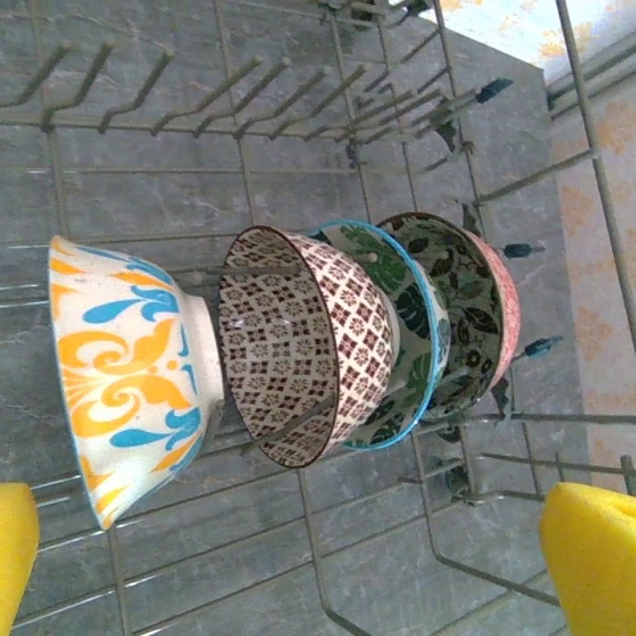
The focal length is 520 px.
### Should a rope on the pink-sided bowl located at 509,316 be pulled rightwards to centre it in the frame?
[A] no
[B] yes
[A]

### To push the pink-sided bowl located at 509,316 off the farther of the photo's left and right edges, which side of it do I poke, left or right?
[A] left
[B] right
[B]

